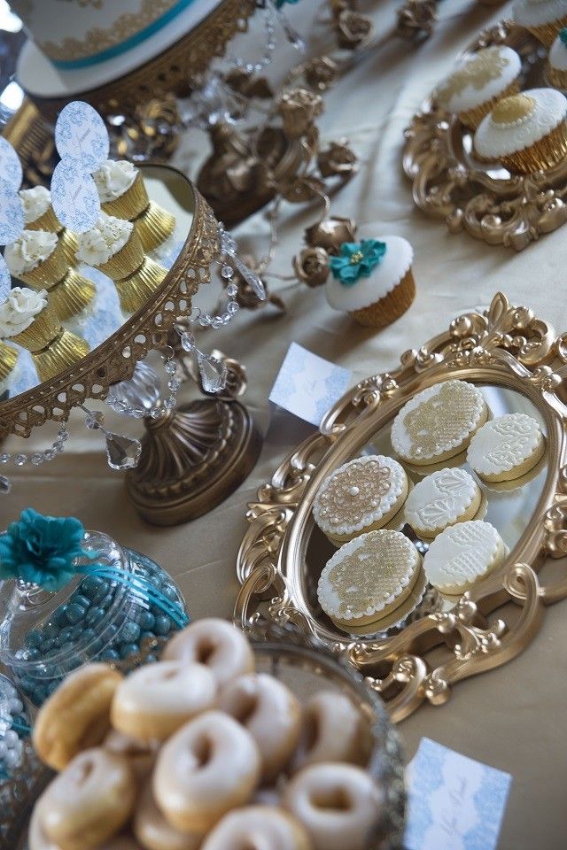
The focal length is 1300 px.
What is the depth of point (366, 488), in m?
0.917
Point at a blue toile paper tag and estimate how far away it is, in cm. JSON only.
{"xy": [308, 384], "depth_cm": 105.5}
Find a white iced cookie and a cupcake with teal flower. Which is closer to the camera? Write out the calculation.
White iced cookie: at (368, 578), depth ≈ 86.6 cm
Cupcake with teal flower: at (372, 280), depth ≈ 106.5 cm
Depths: 86.6 < 106.5
Closer: white iced cookie
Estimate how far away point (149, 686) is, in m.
0.626
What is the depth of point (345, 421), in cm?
100.7
